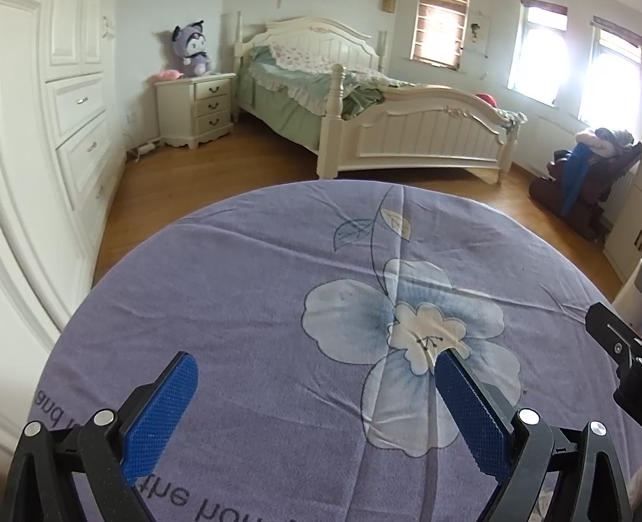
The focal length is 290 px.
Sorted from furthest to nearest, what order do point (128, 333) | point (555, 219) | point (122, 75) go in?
point (555, 219) > point (122, 75) > point (128, 333)

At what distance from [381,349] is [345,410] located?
0.048m

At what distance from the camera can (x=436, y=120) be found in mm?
1539

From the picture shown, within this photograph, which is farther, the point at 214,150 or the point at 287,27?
the point at 287,27

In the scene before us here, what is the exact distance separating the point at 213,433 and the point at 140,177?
2.025m

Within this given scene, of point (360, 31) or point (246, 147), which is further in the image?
point (360, 31)

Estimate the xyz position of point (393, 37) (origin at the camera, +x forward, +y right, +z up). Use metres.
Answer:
(2.907, 0.952, 2.893)

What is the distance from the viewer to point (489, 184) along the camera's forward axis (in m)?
2.130

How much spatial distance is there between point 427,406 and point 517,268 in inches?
7.64

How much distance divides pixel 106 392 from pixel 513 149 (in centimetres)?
280.0

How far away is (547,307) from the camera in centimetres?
21.6

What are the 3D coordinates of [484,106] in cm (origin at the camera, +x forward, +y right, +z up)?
(160.6, 114.0, 108.7)

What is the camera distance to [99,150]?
42.54 inches

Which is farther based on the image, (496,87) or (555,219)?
(496,87)

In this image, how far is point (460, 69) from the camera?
113.75 inches

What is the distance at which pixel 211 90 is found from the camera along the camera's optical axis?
1.987m

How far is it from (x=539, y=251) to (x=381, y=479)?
0.312 metres

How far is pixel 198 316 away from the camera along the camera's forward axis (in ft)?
0.580

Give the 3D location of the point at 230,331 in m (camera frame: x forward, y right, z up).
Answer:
(0.173, -0.056, -0.043)

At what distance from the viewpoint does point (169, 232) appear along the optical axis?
0.766 ft

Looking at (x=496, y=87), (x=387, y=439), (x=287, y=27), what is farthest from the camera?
(x=496, y=87)

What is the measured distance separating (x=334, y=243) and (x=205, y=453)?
0.191m

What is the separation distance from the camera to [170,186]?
1552mm
